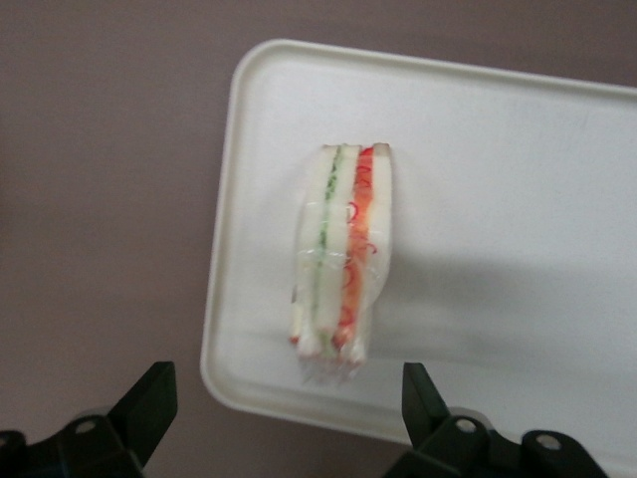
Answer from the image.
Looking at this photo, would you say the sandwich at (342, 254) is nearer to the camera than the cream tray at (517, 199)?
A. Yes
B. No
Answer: A
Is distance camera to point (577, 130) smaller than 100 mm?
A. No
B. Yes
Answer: A
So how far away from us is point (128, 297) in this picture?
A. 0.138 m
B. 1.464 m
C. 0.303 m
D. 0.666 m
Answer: C
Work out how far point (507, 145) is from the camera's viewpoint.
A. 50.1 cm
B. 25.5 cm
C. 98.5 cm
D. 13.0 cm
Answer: B
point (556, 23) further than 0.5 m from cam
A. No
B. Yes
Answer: A
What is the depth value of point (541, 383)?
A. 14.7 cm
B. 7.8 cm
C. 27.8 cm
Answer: C
